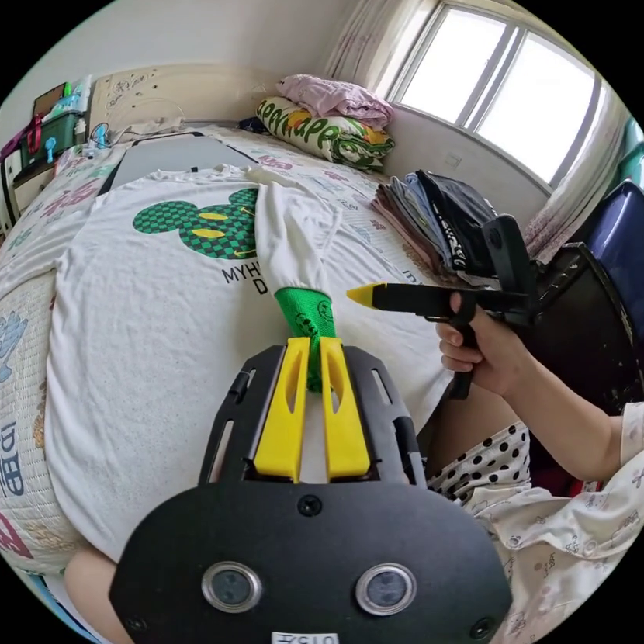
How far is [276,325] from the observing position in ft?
1.115

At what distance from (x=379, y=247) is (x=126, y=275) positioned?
26.57 inches

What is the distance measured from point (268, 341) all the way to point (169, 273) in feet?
0.746

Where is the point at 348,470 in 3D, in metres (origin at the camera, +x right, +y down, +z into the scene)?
(0.009, 0.046, 0.059)

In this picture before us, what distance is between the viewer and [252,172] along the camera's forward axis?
0.673 m

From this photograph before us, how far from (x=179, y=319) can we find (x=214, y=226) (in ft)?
0.893

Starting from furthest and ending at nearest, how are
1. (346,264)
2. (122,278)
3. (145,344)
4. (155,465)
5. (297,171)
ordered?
(297,171)
(346,264)
(122,278)
(145,344)
(155,465)

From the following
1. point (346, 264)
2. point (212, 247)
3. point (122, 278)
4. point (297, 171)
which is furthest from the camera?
point (297, 171)

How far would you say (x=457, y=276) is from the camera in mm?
724

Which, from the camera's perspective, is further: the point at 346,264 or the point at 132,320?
the point at 346,264

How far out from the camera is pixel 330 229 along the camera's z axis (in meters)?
0.577

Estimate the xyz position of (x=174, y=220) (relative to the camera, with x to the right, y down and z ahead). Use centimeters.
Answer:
(-34.8, -24.8, 42.2)

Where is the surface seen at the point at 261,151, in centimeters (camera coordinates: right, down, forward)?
(-37.8, -110.1, 113.4)

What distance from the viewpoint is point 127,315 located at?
25.9 centimetres

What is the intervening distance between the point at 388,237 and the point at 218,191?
1.964ft

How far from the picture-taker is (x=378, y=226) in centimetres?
78.9

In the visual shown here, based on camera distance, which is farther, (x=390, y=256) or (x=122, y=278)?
(x=390, y=256)

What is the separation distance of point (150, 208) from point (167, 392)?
51.6 centimetres

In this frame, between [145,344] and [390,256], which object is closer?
[145,344]

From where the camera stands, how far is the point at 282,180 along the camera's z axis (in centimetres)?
67.2

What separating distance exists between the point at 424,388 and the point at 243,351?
0.318m

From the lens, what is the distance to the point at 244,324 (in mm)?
322

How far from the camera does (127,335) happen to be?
24.2 centimetres
